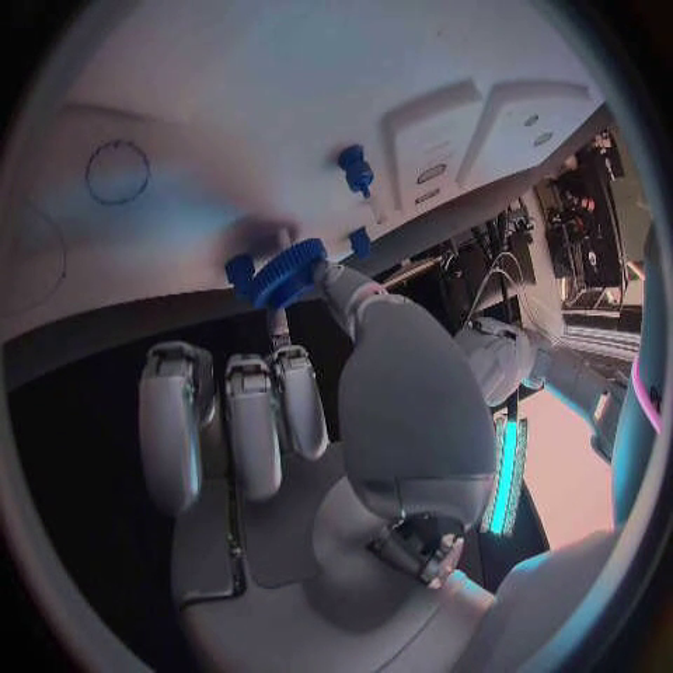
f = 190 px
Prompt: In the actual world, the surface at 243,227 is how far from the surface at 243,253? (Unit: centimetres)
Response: 3.0 cm.

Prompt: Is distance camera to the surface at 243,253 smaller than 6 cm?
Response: No.

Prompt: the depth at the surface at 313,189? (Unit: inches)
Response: 4.1 in.

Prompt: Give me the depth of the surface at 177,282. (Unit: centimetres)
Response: 11.6 cm.

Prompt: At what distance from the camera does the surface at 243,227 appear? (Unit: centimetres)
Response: 10.7 cm.

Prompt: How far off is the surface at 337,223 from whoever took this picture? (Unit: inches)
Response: 6.4 in.

